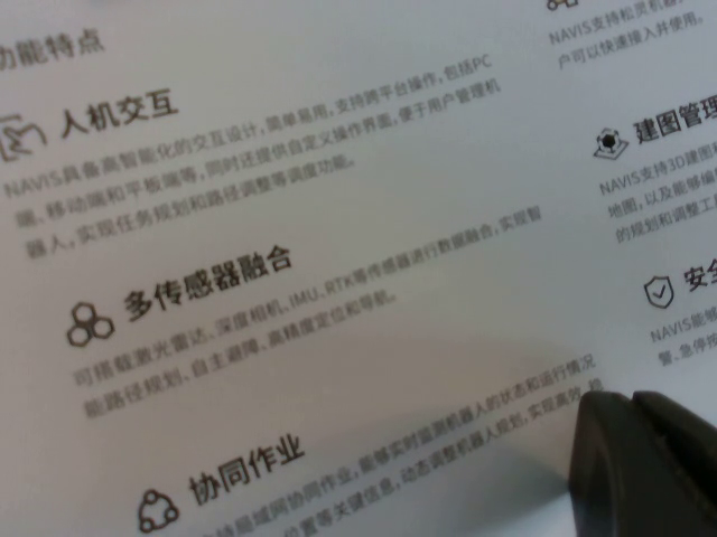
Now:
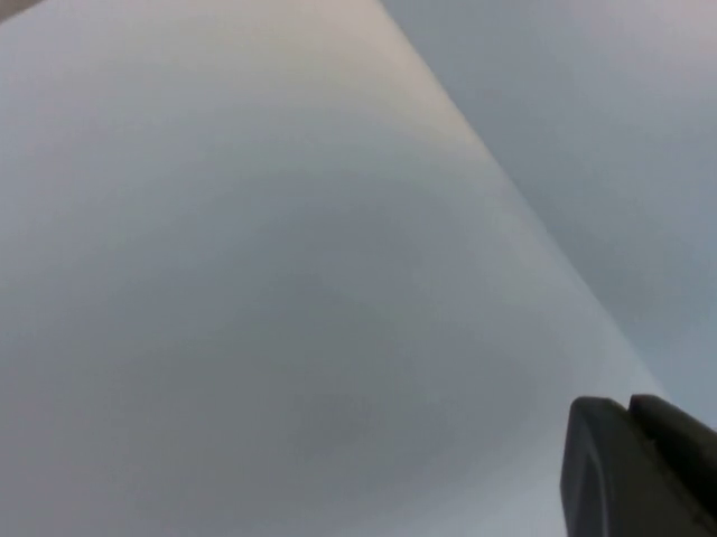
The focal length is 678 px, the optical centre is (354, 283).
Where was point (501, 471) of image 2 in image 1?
out of view
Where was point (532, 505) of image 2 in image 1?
out of view
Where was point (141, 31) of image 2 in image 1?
out of view
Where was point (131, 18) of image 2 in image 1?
out of view
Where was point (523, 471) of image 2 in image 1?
out of view
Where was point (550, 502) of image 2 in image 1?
out of view
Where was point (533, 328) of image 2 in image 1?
out of view
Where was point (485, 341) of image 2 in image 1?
out of view
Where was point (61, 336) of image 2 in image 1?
out of view
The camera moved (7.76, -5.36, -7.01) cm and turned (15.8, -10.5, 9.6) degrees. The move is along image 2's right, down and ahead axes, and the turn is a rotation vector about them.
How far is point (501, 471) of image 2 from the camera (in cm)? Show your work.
Same point in image 1: out of view, so can't triangulate
Estimated depth ≈ 20.1 cm
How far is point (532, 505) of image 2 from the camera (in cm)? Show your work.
Same point in image 1: out of view, so can't triangulate
Estimated depth ≈ 19.8 cm
